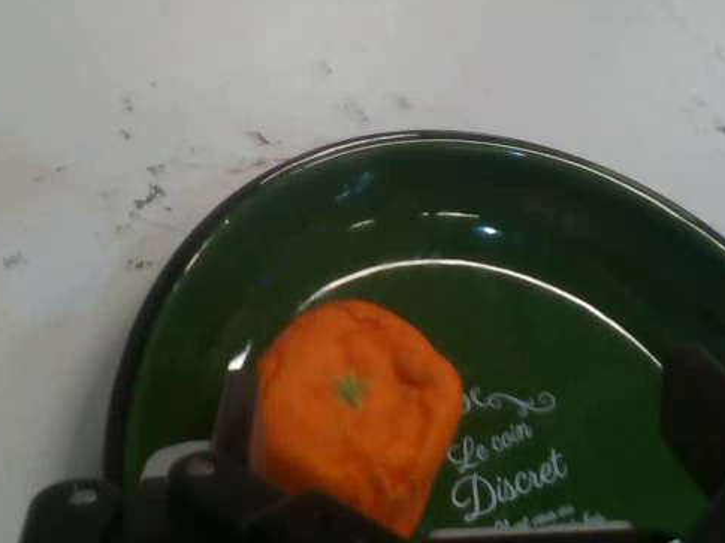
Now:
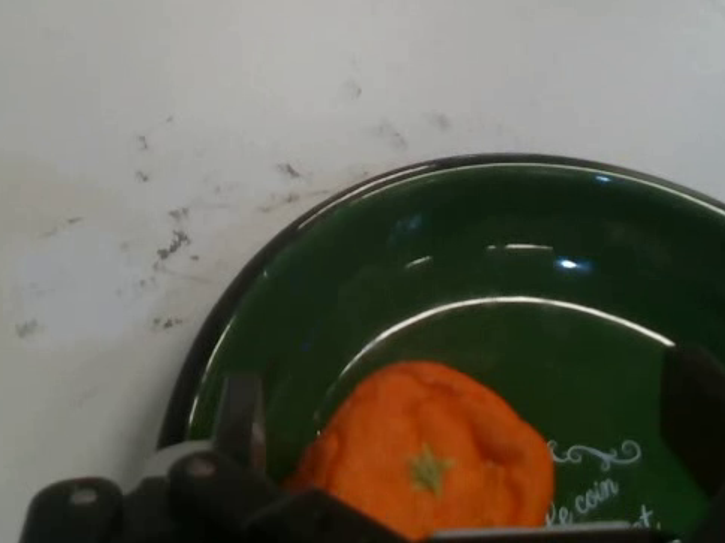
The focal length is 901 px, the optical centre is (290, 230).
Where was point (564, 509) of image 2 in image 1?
[481, 445]
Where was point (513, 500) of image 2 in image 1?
[423, 416]
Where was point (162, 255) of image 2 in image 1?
[138, 204]
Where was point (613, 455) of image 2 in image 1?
[530, 403]
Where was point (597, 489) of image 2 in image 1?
[512, 431]
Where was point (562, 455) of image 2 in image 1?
[484, 400]
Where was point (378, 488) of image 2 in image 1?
[307, 400]
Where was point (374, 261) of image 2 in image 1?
[327, 219]
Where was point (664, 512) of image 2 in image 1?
[570, 453]
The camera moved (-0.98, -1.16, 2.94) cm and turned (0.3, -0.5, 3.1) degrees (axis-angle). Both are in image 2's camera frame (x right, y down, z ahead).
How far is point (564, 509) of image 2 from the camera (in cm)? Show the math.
Same point in image 1: (481, 445)
Lens distortion: small
Without the rotation = (481, 445) rotated by (-0.3, 0.5, -3.1) degrees = (501, 440)
Shift in y = 440 - 509 = -69 px
Pixels from centre = 440 - 230 = 210 px
Depth = (focal length * move down - pixels from centre * move ahead) / shift = (901 * (-1.16) - 210 * 2.94) / (-69) = (-1045.16 - 617.4) / (-69) = -1662.56 / (-69) = 24.1 cm
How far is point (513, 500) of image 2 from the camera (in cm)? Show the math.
Same point in image 1: (423, 416)
Lens distortion: small
Without the rotation = (423, 416) rotated by (-0.3, 0.5, -3.1) degrees = (441, 413)
Shift in y = 413 - 500 = -87 px
Pixels from centre = 413 - 230 = 183 px
Depth = (focal length * move down - pixels from centre * move ahead) / shift = (901 * (-1.16) - 183 * 2.94) / (-87) = (-1045.16 - 538.02) / (-87) = -1583.18 / (-87) = 18.2 cm
